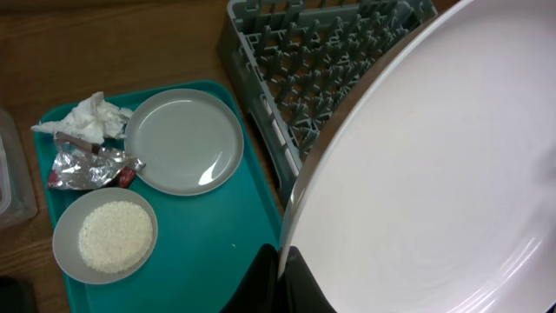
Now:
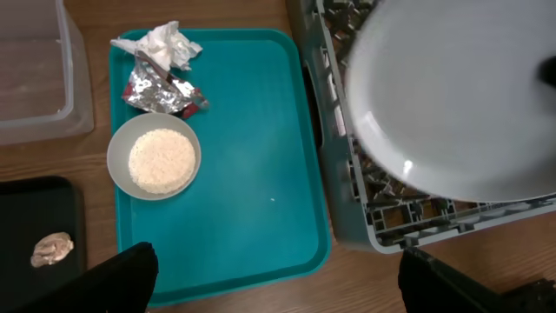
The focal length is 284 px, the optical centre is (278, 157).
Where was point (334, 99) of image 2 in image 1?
[283, 143]
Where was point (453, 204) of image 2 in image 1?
hidden
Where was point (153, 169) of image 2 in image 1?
[108, 248]
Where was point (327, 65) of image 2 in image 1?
[270, 112]
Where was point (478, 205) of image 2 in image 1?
hidden
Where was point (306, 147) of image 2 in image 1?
[262, 190]
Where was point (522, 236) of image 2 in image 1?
hidden
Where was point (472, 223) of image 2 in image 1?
hidden
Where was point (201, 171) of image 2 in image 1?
[159, 237]
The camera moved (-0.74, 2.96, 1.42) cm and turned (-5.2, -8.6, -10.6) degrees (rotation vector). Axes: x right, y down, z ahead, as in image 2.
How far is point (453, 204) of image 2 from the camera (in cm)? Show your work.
In image 1: hidden, so can't triangulate
Estimated depth: about 50.0 cm
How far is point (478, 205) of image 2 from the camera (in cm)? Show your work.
In image 1: hidden, so can't triangulate
Estimated depth: about 50.6 cm
